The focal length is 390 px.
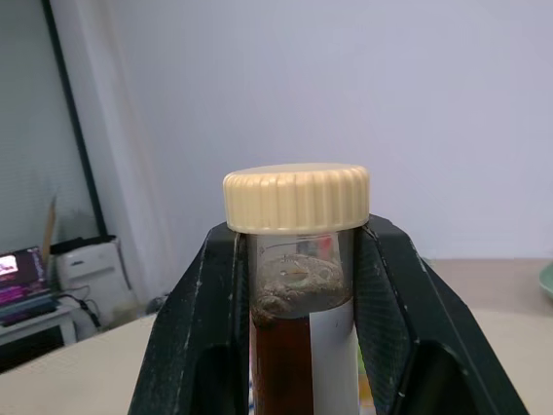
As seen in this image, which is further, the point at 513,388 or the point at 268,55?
the point at 268,55

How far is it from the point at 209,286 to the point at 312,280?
0.024 metres

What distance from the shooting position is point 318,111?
2.645 feet

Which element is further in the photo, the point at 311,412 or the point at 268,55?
the point at 268,55

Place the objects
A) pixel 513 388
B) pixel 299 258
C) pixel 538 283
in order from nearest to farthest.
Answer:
pixel 513 388 < pixel 299 258 < pixel 538 283

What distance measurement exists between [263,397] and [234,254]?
0.123 feet

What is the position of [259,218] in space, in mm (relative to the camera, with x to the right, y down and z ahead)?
(-4, 2, 79)

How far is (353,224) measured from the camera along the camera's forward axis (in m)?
0.081

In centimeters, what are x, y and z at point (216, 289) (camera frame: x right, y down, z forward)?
(-1.0, 1.4, 6.6)

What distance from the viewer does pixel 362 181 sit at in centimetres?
8.2

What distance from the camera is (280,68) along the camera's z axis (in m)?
0.854

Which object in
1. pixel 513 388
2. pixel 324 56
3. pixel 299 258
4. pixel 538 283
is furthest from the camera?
pixel 324 56

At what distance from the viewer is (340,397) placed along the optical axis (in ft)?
0.293

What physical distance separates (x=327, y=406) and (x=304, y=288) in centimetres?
3.1

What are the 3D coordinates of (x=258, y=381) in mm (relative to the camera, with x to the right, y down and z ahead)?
(-4, 40, 88)

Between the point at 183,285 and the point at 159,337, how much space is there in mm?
10

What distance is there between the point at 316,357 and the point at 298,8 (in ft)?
2.725

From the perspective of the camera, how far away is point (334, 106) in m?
0.782

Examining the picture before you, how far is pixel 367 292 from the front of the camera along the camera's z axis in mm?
79

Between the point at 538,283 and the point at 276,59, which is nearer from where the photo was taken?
the point at 538,283

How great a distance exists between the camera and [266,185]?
3.03 inches

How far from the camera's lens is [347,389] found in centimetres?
9.0
